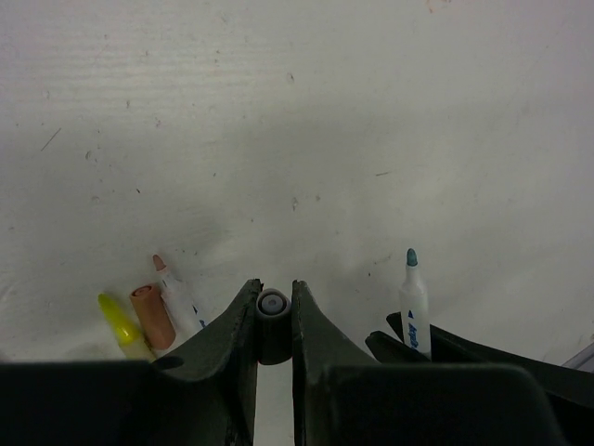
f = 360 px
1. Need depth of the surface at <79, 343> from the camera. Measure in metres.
0.164 metres.
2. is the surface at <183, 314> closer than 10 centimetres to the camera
No.
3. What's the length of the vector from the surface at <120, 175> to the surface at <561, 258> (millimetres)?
409 millimetres.
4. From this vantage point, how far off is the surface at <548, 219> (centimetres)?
33.7 centimetres.
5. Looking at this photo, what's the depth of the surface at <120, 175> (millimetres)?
157 millimetres.
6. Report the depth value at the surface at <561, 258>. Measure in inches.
14.5 inches.
